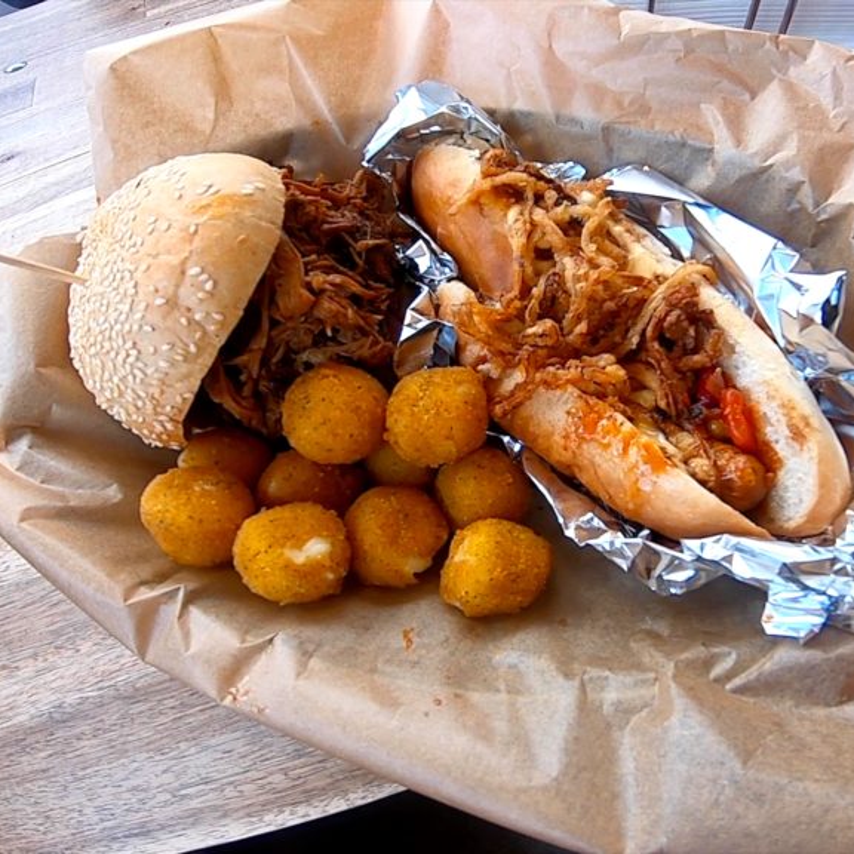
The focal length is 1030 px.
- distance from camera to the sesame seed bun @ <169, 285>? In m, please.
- Its depth is about 0.339 m.
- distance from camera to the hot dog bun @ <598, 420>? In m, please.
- Its depth is about 0.349 m.
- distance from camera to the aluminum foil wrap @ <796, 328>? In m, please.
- Its depth is about 0.357 m.
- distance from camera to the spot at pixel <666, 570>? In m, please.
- Its depth is about 0.324 m.
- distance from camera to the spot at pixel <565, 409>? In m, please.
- Its depth is about 0.354 m.
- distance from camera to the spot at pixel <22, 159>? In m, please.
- Its depth is about 0.491 m.
